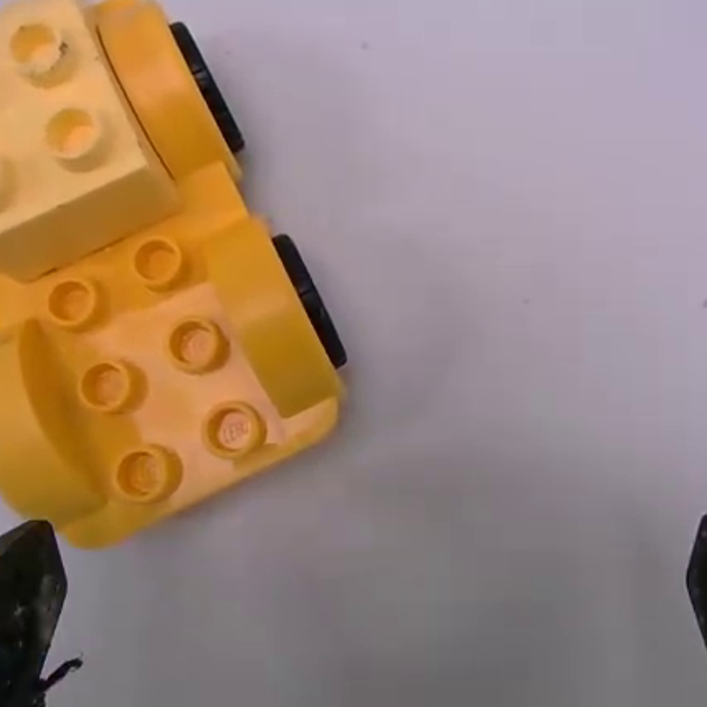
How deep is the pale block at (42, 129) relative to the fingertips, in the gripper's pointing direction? 2.8 cm
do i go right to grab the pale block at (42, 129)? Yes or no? no
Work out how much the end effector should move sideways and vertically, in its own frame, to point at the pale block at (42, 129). 5.0 cm left; 5.6 cm up
